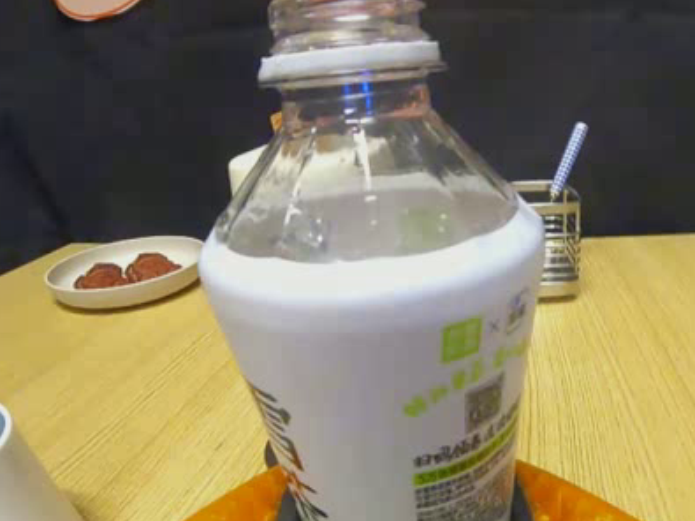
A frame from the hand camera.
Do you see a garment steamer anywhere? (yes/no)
No.

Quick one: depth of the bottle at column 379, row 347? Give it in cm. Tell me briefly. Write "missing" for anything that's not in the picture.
7.6 centimetres from the camera.

